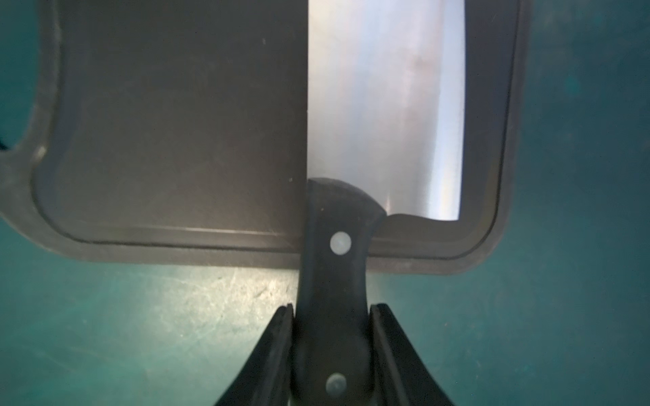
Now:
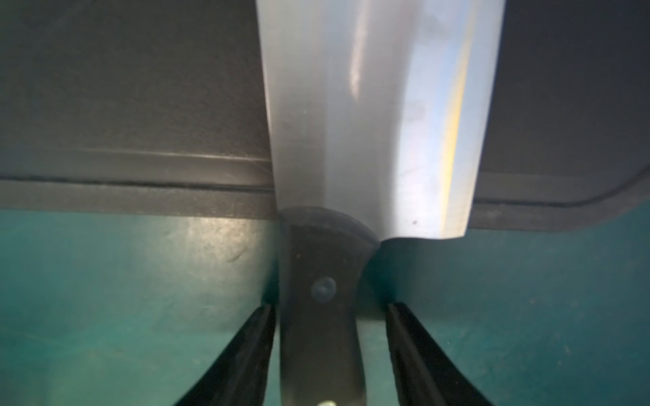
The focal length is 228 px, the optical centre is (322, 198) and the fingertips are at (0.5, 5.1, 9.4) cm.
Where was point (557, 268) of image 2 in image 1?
[454, 300]
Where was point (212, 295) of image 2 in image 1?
[240, 321]
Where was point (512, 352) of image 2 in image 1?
[442, 367]
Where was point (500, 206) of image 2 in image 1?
[411, 259]
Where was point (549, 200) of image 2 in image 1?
[438, 255]
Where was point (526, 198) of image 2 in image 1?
[424, 255]
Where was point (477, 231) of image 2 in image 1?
[401, 275]
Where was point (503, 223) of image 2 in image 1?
[414, 269]
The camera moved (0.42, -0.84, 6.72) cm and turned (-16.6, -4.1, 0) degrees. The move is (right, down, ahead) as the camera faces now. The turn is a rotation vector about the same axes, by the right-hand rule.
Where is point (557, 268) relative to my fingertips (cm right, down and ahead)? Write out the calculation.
Same point in image 1: (454, 300)
Lens distortion: small
With the camera's turn undone = (454, 300) rotated by (16.6, 4.1, 0) degrees = (465, 231)
Disparity in x = 465 − 557 = -92 px
Pixels from centre = 465 − 322 = 143 px
Depth = (focal length × move right − pixels from centre × move ahead) / disparity = (228 × 0.42 − 143 × 6.72) / (-92) = (95.76 − 960.96) / (-92) = -865.2 / (-92) = 9.4 cm
Right of the camera ≈ 9.7 cm
Down from the camera ≈ 2.7 cm
Offset = (right, down, depth) − fingertips = (9.7, 2.7, 9.4) − (0.5, 5.1, 9.4) = (9.2, -2.4, 0.0) cm
Between the fingers? no
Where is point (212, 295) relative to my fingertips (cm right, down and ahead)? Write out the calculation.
Same point in image 1: (240, 321)
Lens distortion: small
With the camera's turn undone = (240, 321) rotated by (16.6, 4.1, 0) degrees = (265, 244)
Disparity in x = 265 − 212 = 53 px
Pixels from centre = 265 − 322 = -57 px
Depth = (focal length × move right − pixels from centre × move ahead) / disparity = (228 × 0.42 − (-57) × 6.72) / 53 = (95.76 − (-383.04)) / 53 = 478.8 / 53 = 9.0 cm
Right of the camera ≈ -4.4 cm
Down from the camera ≈ 3.6 cm
Offset = (right, down, depth) − fingertips = (-4.4, 3.6, 9.0) − (0.5, 5.1, 9.4) = (-4.9, -1.5, -0.4) cm
Between the fingers? maybe
